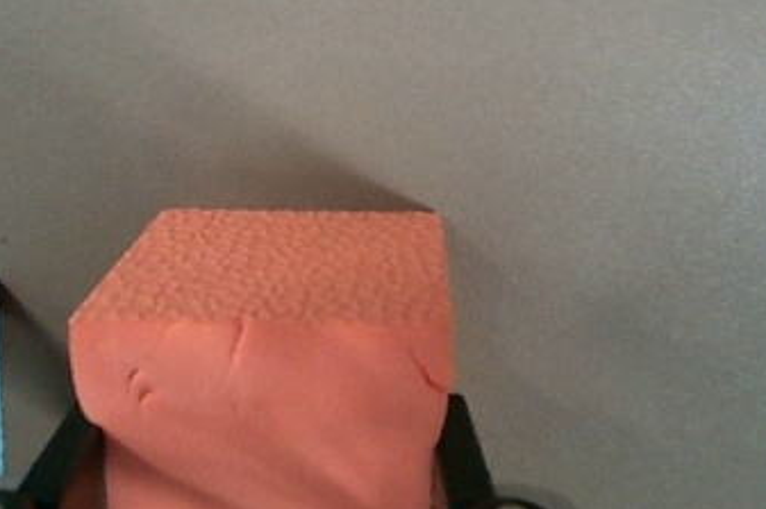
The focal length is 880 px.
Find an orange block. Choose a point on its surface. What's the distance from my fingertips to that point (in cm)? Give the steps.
Where the fingertips would meet: at (272, 463), depth ≈ 16.4 cm
Orange block: at (267, 371), depth ≈ 13.5 cm
Ahead = object depth − fingertip depth = 13.5 − 16.4 = -2.9 cm
Right of the fingertips ≈ 0.1 cm
Down from the fingertips ≈ -2.5 cm
Distance = √(ahead² + right² + down²) = √((-2.9)² + 0.1² + (-2.5)²) = 3.8 cm
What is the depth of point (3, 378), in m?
0.205
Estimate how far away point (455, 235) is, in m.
0.189
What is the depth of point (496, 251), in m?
0.188
